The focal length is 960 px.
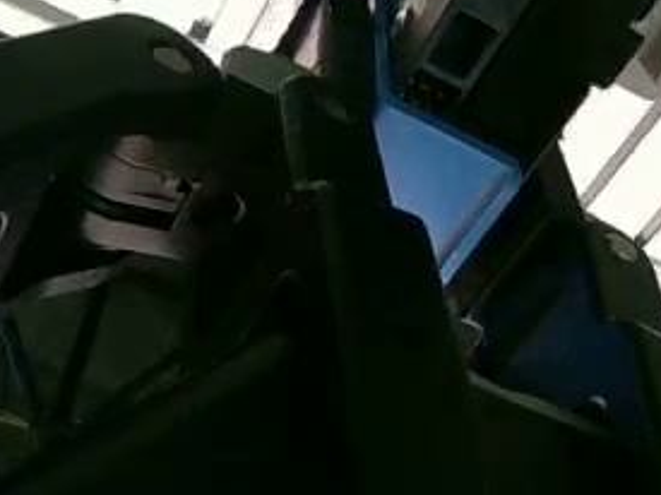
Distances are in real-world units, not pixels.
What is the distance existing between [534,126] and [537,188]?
1.8cm

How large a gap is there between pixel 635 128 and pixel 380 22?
329mm

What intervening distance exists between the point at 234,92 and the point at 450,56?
27mm

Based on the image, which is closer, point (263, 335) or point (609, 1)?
point (263, 335)

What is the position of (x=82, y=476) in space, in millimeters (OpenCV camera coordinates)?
(-17, 16, 68)

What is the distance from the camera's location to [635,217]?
46.5 cm

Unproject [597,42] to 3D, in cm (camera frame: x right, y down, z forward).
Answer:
(3.2, -2.5, 11.2)

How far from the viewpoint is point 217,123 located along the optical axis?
4.24 inches

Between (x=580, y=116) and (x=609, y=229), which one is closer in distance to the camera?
(x=609, y=229)

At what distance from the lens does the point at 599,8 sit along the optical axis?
0.360ft

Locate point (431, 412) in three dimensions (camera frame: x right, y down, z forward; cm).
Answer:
(0.8, 1.3, 7.6)

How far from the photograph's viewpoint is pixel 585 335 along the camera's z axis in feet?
0.365

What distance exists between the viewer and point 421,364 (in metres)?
0.080

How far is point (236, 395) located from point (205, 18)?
0.348 m

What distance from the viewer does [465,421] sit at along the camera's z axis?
0.252 feet

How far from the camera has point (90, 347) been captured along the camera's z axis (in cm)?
139.3

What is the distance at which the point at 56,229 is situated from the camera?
0.105 metres

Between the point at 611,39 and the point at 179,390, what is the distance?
0.221 ft

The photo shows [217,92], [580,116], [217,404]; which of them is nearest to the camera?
[217,404]

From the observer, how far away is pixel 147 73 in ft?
0.334

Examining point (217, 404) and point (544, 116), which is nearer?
point (217, 404)

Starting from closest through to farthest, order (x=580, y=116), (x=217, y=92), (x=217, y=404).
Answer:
(x=217, y=404)
(x=217, y=92)
(x=580, y=116)

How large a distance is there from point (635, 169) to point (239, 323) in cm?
39.2
